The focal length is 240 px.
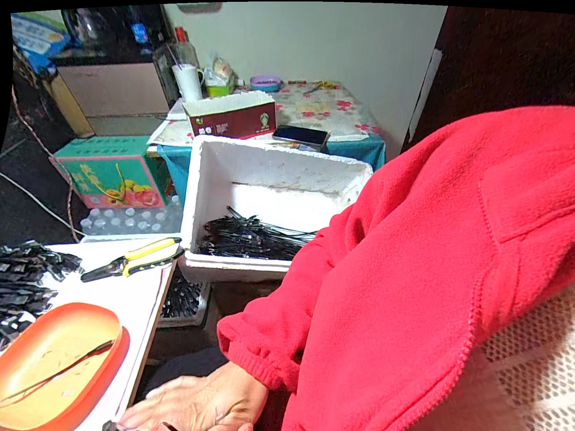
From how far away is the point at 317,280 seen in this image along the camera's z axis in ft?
1.095

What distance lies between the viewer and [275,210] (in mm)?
872

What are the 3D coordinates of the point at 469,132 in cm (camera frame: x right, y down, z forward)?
(15.8, -7.3, 21.3)

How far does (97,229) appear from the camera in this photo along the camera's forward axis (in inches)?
37.03

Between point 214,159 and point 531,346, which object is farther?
point 214,159

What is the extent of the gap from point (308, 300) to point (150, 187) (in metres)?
0.834

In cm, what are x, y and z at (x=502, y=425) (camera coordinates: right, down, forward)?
(11.9, 11.6, 13.5)

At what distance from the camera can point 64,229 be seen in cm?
82.7

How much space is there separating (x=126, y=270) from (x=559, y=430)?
52.3cm

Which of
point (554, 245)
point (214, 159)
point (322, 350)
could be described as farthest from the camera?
point (214, 159)

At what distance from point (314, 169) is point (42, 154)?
0.903 m

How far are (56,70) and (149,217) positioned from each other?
1.834ft

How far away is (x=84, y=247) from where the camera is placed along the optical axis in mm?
830

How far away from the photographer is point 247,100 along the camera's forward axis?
760 mm

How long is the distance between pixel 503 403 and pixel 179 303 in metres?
0.877

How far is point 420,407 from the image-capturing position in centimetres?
12.8

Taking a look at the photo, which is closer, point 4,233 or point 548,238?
point 548,238

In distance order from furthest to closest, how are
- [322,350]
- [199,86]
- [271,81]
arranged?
1. [271,81]
2. [199,86]
3. [322,350]

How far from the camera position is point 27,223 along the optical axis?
75.5 centimetres

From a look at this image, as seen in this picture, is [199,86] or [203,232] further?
[199,86]

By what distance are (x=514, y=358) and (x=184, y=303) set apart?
87.2cm

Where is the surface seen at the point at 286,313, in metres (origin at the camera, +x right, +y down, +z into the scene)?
(-0.001, 0.121, 0.303)

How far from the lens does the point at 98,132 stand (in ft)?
3.039
